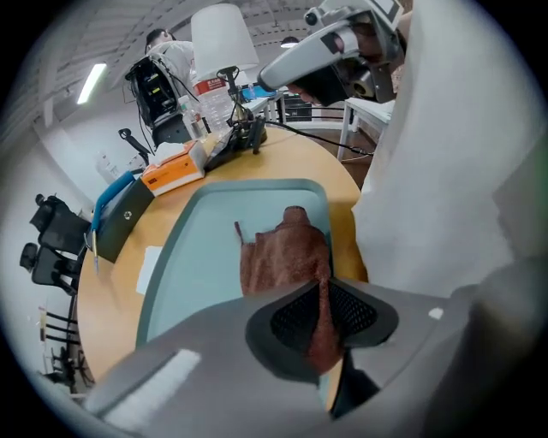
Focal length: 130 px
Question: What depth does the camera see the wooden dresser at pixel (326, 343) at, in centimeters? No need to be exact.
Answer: I don't see the wooden dresser anywhere in the frame.

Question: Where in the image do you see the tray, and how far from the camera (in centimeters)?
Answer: (211, 256), 16 cm

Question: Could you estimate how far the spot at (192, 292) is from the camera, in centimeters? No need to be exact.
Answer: 13 cm, roughly.

